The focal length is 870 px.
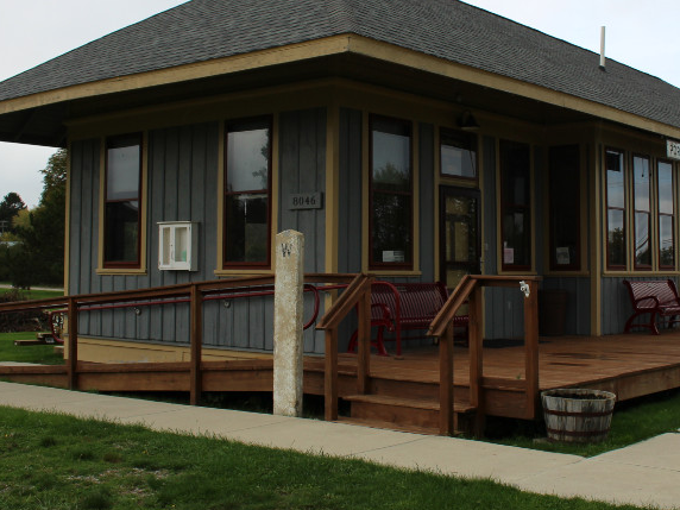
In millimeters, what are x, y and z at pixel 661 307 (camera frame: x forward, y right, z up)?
(12622, 4736, -770)

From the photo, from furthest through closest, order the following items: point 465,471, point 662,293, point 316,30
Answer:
point 662,293 → point 316,30 → point 465,471

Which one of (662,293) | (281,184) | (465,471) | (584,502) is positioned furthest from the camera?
(662,293)

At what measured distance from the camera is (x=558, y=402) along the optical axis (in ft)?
21.8

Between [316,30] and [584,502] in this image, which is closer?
[584,502]

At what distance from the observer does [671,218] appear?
45.5 feet

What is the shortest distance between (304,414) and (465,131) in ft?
14.2

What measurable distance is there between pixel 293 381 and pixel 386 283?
163cm

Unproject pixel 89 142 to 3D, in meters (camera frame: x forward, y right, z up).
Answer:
(12.36, -3.47, 1.57)

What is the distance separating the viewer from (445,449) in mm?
6372

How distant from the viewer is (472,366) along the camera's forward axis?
712cm

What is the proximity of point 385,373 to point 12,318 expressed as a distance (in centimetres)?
1902

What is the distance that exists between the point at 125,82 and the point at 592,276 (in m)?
6.68

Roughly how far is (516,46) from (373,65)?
4.09 meters

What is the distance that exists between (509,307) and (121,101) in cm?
573

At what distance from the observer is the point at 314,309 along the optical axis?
9.46 metres

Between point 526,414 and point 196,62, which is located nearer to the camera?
point 526,414

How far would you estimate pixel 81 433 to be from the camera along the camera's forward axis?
7.18 metres

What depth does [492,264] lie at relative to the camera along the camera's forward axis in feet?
36.9

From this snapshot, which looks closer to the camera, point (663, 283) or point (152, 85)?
point (152, 85)

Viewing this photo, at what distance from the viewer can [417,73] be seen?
9106 millimetres

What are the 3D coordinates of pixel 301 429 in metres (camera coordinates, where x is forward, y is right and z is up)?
(7.25, -0.31, -1.43)

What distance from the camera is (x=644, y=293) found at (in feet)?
42.3
